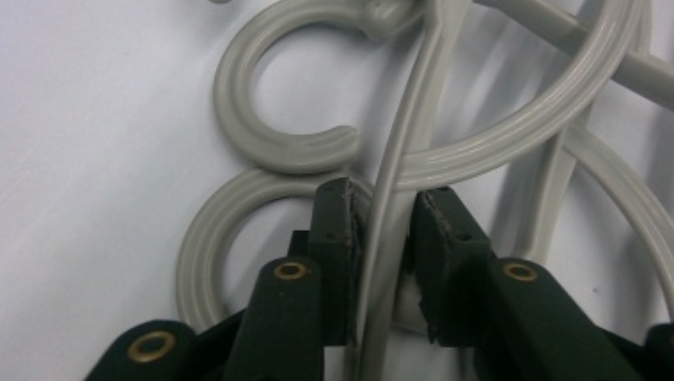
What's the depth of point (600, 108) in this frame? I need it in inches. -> around 5.0 inches
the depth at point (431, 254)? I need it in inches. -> around 3.0 inches
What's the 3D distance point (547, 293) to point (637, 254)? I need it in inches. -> around 3.0 inches
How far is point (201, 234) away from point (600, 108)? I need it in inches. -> around 5.4 inches
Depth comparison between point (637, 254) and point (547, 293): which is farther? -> point (637, 254)
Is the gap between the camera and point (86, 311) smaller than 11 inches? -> yes
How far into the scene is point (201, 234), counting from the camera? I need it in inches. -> around 4.6 inches
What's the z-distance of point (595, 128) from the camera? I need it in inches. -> around 4.9 inches
